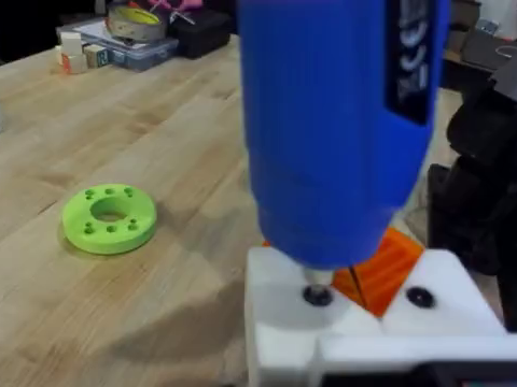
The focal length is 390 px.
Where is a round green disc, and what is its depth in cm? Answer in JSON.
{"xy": [110, 213], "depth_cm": 39.9}
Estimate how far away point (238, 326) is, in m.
0.320
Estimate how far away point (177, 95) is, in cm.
65.4
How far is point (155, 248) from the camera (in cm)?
37.5
